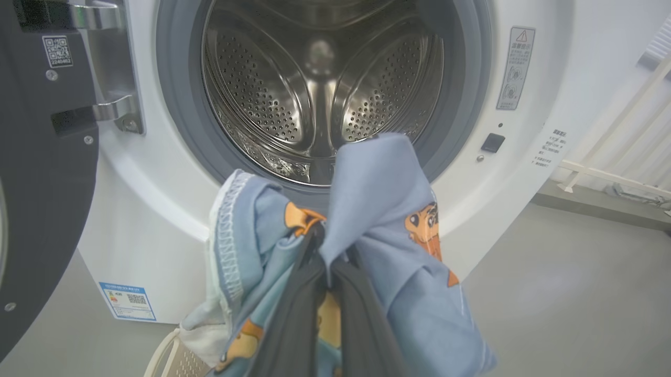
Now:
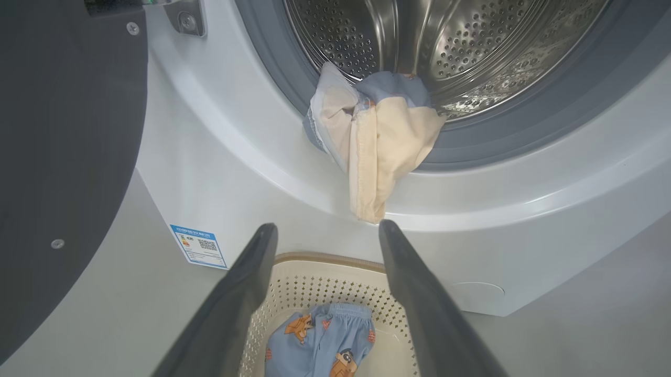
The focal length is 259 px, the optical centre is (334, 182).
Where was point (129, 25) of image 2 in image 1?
[85, 138]
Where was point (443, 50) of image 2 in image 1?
[350, 119]
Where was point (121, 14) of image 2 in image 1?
[80, 132]
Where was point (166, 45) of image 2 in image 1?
[110, 138]
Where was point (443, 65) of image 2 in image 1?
[351, 132]
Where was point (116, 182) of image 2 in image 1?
[63, 252]
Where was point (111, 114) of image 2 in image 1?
[66, 202]
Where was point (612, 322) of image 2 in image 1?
[499, 330]
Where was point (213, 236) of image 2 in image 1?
[142, 290]
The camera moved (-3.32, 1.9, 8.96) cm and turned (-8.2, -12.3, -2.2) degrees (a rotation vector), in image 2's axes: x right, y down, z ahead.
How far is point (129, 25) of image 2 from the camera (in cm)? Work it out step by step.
In image 1: (85, 138)
Lens distortion: too large to triangulate
Depth ≈ 14.9 cm
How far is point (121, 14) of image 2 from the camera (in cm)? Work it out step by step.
In image 1: (80, 132)
Lens distortion: too large to triangulate
Depth ≈ 14.3 cm
